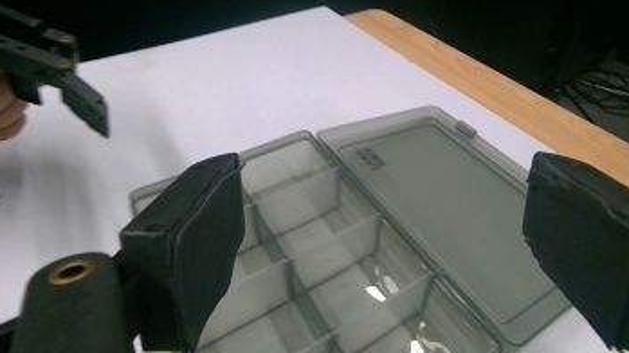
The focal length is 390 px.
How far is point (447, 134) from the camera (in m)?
0.362
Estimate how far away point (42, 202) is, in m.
0.297
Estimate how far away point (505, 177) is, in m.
0.323
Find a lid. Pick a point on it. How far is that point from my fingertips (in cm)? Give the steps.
Where the fingertips would meet: at (380, 174), depth ≈ 11.2 cm
Lid: at (437, 206), depth ≈ 29.7 cm
Forward = object depth - fingertip depth = 29.7 - 11.2 = 18.5 cm
Right of the fingertips ≈ 5.8 cm
Down from the fingertips ≈ 3.5 cm
Straight-line distance = √(forward² + right² + down²) = √(18.5² + 5.8² + 3.5²) = 19.7 cm
